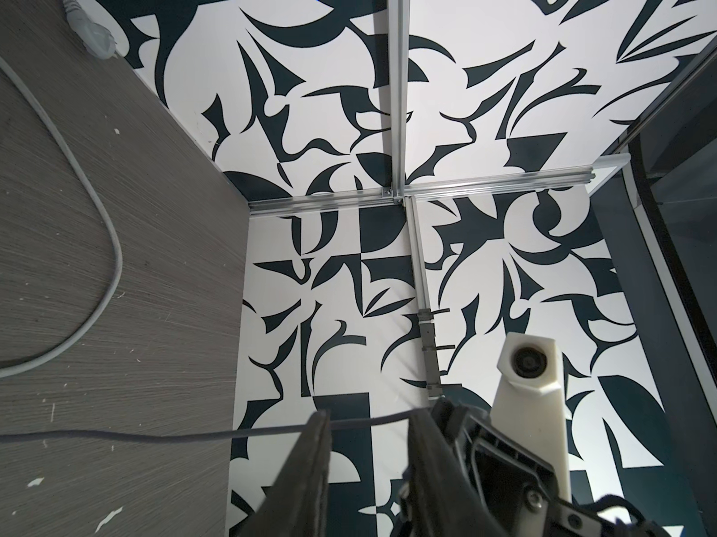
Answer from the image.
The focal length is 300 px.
The distance from the camera to the spot at pixel x=36, y=226 comes out to thirty-one centimetres.
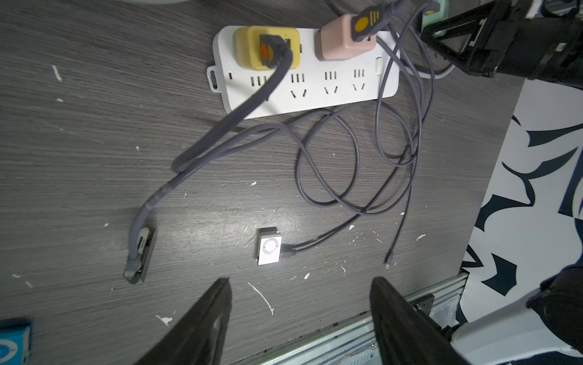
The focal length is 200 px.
The distance from the camera to the pink charger at x=337, y=41 comes out to eighteen centimetres.
